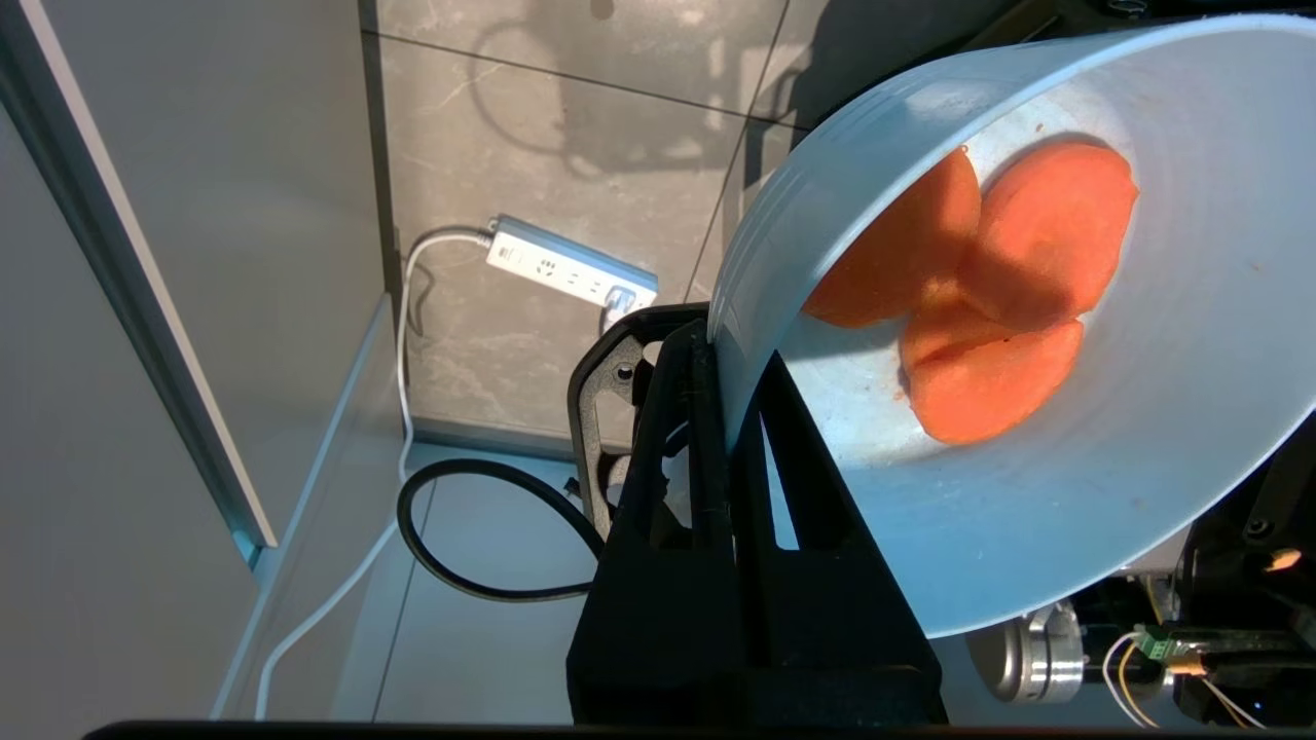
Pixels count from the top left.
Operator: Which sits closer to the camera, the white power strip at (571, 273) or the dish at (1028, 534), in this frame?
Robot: the dish
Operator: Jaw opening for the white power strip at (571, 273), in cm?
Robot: 6.0 cm
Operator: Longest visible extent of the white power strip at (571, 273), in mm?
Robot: 208 mm
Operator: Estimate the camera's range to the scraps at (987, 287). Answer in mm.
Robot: 133 mm
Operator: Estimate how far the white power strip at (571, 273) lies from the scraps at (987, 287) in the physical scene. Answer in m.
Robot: 0.708 m
